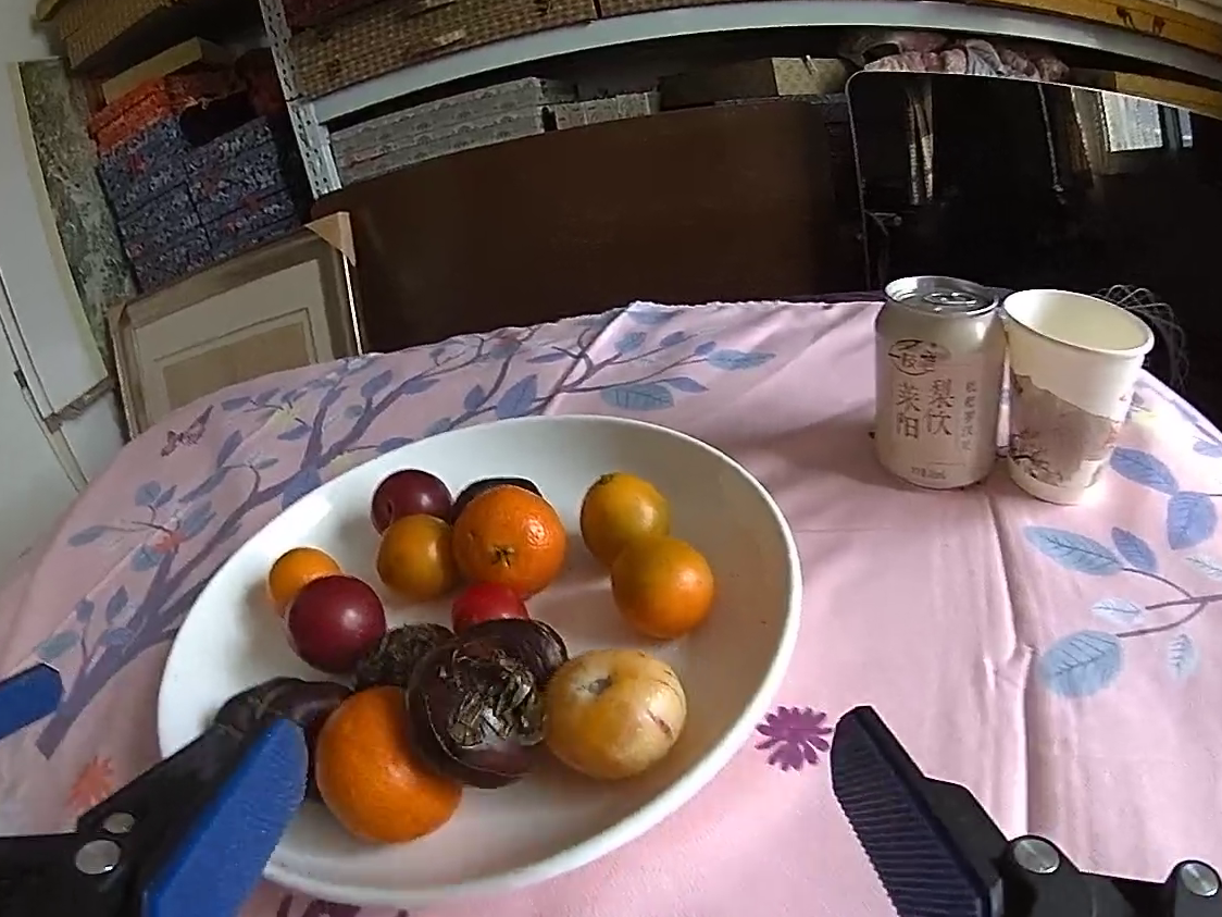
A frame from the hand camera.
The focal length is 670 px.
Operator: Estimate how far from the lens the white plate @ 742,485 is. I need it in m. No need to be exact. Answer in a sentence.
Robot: The white plate @ 742,485 is at a depth of 0.26 m.
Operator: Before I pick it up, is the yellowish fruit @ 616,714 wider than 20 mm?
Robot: Yes.
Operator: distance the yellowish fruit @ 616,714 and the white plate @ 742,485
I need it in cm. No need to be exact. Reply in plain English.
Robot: Straight-line distance, the yellowish fruit @ 616,714 to the white plate @ 742,485: 12 cm.
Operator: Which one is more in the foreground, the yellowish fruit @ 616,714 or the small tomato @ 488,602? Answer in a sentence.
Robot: In the depth comparison of the yellowish fruit @ 616,714 and the small tomato @ 488,602, the closer one is the yellowish fruit.
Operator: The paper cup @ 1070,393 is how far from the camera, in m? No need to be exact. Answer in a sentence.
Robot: The paper cup @ 1070,393 sits 0.22 m from the camera.
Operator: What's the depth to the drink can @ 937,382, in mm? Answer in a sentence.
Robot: The range from the camera to the drink can @ 937,382 is 253 mm.
